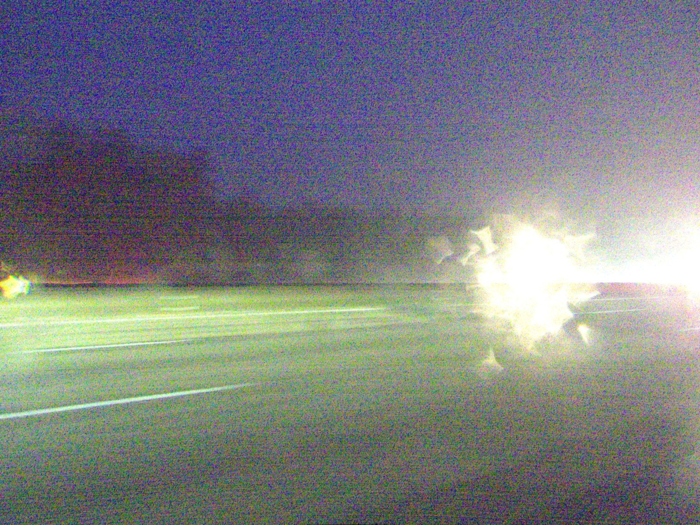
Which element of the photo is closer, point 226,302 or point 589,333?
point 589,333

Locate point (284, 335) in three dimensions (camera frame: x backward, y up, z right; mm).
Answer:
(-9120, -1498, -1396)

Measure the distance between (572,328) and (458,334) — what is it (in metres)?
3.24

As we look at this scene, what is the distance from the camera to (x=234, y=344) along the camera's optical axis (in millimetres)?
7903

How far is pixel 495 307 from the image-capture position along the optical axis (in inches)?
592

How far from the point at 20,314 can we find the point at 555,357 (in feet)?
41.3

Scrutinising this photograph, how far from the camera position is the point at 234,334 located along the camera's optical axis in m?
8.91

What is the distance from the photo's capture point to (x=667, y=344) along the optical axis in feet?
28.2

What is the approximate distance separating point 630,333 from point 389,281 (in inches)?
468

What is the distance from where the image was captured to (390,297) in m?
17.1

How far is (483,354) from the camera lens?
739 cm

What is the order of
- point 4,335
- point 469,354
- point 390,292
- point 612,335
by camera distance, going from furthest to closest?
point 390,292 → point 612,335 → point 4,335 → point 469,354

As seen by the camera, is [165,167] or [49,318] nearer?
[49,318]

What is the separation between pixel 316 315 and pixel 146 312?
4.92m

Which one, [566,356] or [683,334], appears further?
[683,334]

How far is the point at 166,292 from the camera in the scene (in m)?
13.0

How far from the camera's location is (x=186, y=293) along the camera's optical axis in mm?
13358

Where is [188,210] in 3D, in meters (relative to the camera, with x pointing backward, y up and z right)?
(-47.55, 5.49, -17.72)

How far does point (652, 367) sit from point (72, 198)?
44572mm

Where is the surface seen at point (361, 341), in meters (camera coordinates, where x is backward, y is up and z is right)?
(-8.50, -1.51, 0.23)

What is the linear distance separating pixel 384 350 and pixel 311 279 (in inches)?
444

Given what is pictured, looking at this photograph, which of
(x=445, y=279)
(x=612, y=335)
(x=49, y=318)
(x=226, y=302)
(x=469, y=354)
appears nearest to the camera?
(x=469, y=354)

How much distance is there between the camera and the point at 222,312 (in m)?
12.6
